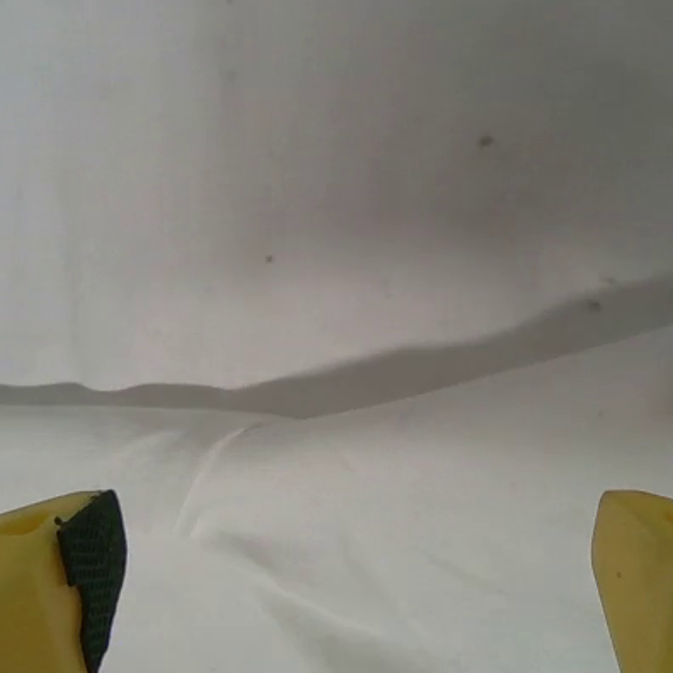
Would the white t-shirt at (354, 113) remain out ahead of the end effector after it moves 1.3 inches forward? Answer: Yes
